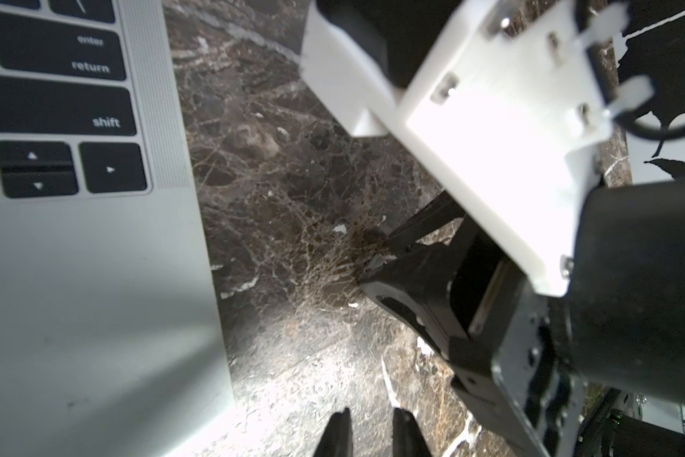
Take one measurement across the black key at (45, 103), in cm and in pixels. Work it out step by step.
Actual size ~ 1.6 cm
Opposite edges: (45, 133), (46, 80)
Size in pixels = sqrt((46 - 45)**2 + (133 - 80)**2) = 53 px
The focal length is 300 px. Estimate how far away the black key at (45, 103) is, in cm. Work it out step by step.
Depth = focal length * actual size / size in pixels = 300 * 1.6 / 53 = 9.1 cm
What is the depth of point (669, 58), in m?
0.43
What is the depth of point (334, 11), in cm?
6.4
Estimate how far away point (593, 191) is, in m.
0.07
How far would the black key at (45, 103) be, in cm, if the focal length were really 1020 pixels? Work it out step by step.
Depth = focal length * actual size / size in pixels = 1020 * 1.6 / 53 = 30.8 cm
